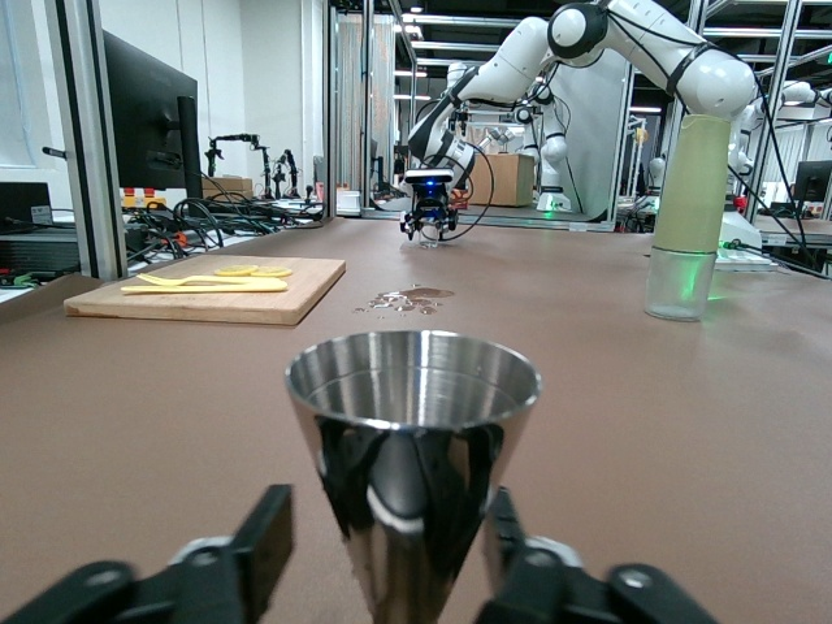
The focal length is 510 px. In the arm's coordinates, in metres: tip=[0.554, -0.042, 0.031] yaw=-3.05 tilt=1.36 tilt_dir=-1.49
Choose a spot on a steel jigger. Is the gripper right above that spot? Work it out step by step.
Steel jigger: at (412, 455)
Going straight down, the gripper lands at: (388, 616)
Offset right in the picture: about 0.008 m
Offset up in the picture: about -0.068 m (as if seen from straight overhead; perspective puts the point's pixel above the landing spot)
Picture right, in the arm's axes = (cos(yaw), sin(yaw)) = (cos(-3.05), sin(-3.05)) = (-0.996, -0.091)
Picture up, in the arm's axes = (-sin(yaw), cos(yaw)) = (0.091, -0.996)
Move = offset right * picture right + offset up * picture up = 0.008 * (-0.996, -0.091) + (-0.068) * (0.091, -0.996) = (-0.014, 0.067) m
Target = tip + move = (0.554, -0.042) + (-0.014, 0.067) = (0.540, 0.025) m
Length of the move = sqrt((-0.014)^2 + 0.067^2) = 0.068 m
Lined up (within 0.02 m)? 0.068 >= 0.02, so no
